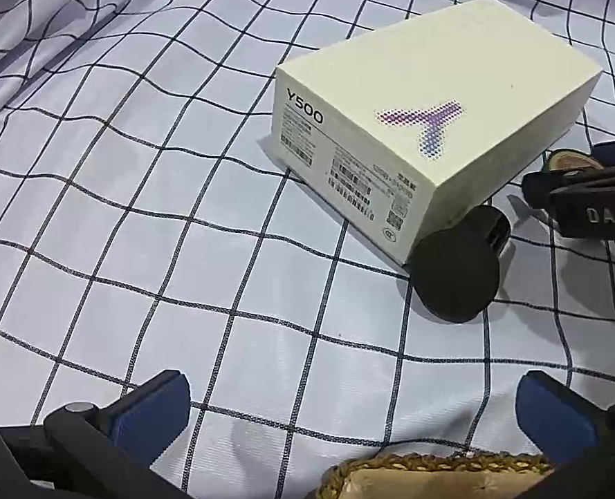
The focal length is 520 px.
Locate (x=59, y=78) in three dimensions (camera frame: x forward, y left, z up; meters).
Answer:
(0.276, 0.152, 0.103)

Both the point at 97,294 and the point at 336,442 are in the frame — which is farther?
the point at 97,294

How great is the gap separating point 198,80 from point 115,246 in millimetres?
121

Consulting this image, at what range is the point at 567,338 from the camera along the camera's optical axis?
0.20m

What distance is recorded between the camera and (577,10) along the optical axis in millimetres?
380

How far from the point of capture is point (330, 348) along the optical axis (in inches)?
7.82

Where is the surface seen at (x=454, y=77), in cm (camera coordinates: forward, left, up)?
(22.7, -6.8, 8.2)

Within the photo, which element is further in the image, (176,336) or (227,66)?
(227,66)

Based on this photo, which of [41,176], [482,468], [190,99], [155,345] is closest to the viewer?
[482,468]

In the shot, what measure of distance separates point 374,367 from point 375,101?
10.8cm

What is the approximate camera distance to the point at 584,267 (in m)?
0.23

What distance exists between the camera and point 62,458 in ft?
0.27

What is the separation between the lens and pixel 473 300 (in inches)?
7.75

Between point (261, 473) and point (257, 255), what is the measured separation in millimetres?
93

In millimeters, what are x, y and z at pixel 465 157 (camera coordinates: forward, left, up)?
(194, -62, 36)

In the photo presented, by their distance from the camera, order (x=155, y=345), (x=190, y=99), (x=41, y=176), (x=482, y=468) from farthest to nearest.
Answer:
(x=190, y=99)
(x=41, y=176)
(x=155, y=345)
(x=482, y=468)

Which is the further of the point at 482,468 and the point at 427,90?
the point at 427,90

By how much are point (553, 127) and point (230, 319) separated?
19.7cm

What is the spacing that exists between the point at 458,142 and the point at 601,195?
0.07 meters

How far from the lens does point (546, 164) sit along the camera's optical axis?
272mm

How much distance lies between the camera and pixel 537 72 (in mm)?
242

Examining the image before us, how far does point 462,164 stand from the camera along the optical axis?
19.1 centimetres

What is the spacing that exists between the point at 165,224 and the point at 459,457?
16.0 cm
